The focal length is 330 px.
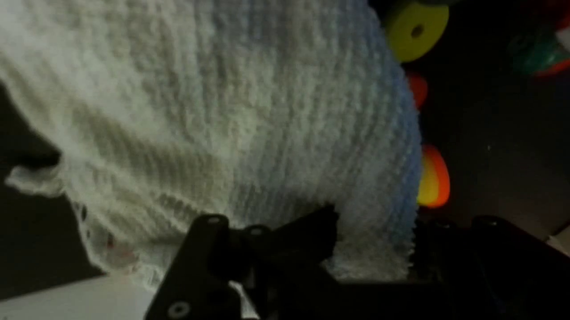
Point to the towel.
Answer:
[267, 111]

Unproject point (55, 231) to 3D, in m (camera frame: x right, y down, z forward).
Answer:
(-0.147, 0.045, 0.208)

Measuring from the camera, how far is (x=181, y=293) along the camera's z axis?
87 mm

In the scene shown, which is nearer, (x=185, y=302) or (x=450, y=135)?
(x=185, y=302)

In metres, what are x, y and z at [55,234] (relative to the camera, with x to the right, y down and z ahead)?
(-0.148, 0.047, 0.211)

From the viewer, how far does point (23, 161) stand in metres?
0.16

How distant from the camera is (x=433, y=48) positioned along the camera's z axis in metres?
0.20

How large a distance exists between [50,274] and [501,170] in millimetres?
460

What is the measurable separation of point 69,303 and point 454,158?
379mm

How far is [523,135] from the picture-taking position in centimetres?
34.0

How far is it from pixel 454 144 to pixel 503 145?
0.264 feet

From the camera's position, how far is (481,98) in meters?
0.26

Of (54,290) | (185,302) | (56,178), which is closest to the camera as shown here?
(185,302)

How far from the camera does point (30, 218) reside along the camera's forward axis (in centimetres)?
19.2

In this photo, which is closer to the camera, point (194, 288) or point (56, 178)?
point (194, 288)

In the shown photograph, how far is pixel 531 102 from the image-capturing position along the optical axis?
0.29 m

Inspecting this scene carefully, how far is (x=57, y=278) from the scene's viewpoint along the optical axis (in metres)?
0.25

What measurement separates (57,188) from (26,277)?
111mm
